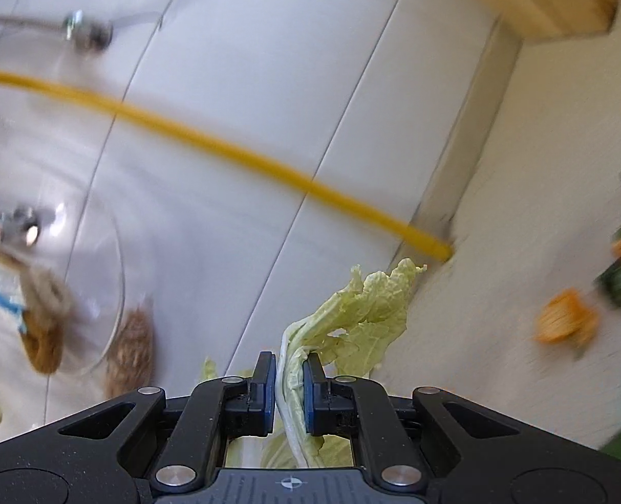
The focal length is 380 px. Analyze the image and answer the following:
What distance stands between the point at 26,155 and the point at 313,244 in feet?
1.30

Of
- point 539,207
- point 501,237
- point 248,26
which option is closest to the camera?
point 539,207

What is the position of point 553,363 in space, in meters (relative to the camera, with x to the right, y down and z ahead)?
(0.164, 0.071, 0.212)

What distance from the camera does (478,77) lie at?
0.41 m

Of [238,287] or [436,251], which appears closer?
[436,251]

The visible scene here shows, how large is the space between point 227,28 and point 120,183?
0.22 meters

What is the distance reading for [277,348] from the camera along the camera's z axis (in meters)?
0.48

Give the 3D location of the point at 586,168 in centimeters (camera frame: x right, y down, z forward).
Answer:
(22.2, -7.0, 24.4)

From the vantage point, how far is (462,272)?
1.232 feet

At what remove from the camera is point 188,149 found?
1.365 feet

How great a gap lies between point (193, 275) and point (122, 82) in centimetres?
25.5

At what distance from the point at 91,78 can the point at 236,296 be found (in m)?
0.33

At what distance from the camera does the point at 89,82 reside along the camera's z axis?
1.239 ft

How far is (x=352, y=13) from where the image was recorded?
396 millimetres

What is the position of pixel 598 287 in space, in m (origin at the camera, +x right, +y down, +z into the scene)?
(0.190, 0.020, 0.199)

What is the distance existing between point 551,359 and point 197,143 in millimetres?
395

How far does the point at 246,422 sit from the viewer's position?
0.275ft

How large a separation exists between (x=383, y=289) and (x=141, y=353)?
0.38 meters

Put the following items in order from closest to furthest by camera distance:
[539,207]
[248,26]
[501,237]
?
1. [539,207]
2. [501,237]
3. [248,26]

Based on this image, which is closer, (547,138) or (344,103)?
(547,138)

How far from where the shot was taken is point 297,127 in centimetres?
42.3

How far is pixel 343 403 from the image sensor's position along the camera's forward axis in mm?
88

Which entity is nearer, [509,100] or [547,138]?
[547,138]
